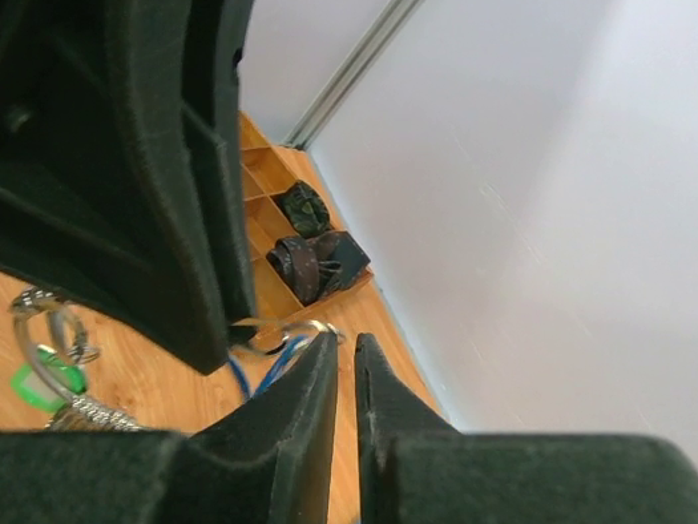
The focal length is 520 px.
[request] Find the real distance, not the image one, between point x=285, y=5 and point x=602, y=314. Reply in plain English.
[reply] The distance is about 61.5 centimetres.
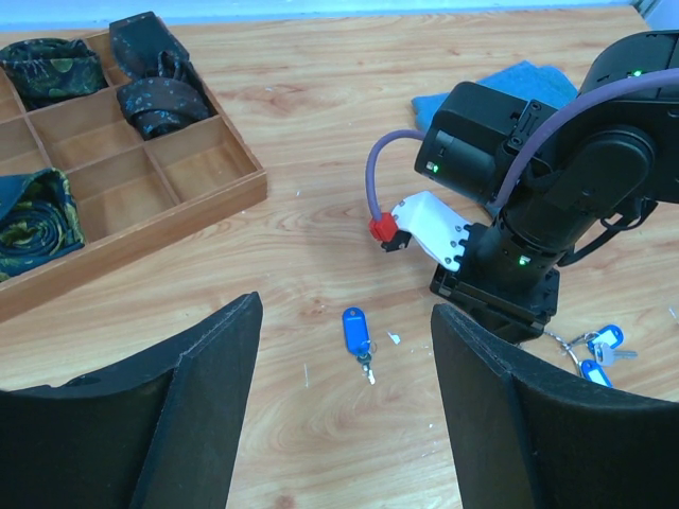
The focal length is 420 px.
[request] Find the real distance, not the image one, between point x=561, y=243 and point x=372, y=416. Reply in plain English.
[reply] The distance is about 22.0 centimetres.
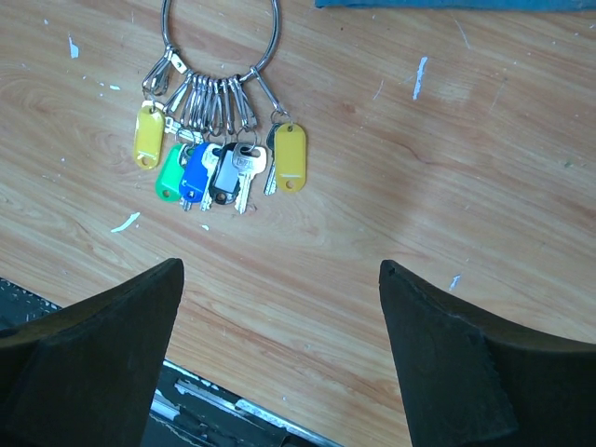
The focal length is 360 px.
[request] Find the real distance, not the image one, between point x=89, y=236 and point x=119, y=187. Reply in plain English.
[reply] The distance is about 5.6 centimetres.
